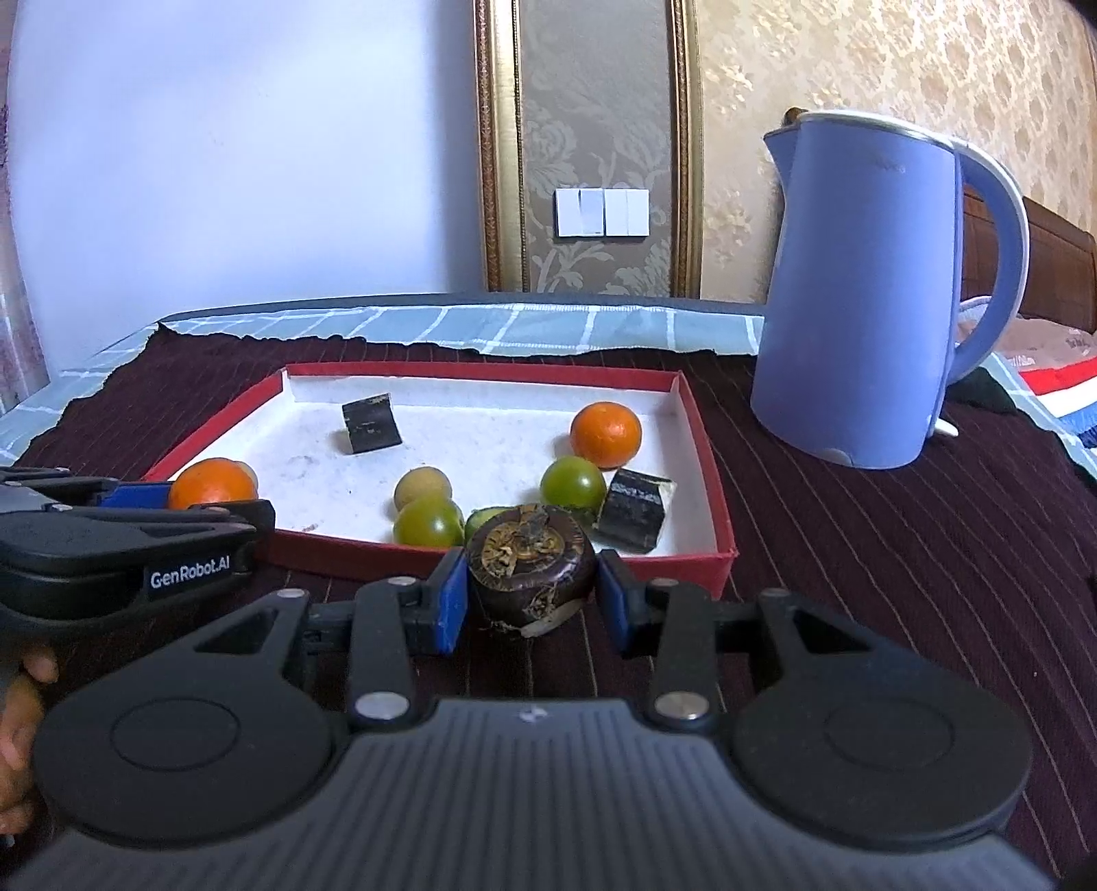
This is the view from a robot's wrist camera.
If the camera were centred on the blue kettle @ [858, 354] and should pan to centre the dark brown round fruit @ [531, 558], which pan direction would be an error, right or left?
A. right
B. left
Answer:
A.
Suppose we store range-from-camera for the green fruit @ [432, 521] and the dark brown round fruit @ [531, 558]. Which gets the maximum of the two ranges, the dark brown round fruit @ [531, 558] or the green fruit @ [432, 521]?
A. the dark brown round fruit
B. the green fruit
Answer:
B.
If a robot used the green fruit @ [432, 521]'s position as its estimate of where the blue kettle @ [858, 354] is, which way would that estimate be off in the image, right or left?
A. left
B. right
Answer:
A.
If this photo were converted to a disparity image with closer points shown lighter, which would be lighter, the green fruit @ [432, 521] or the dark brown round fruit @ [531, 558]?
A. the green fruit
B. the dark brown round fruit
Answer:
B.
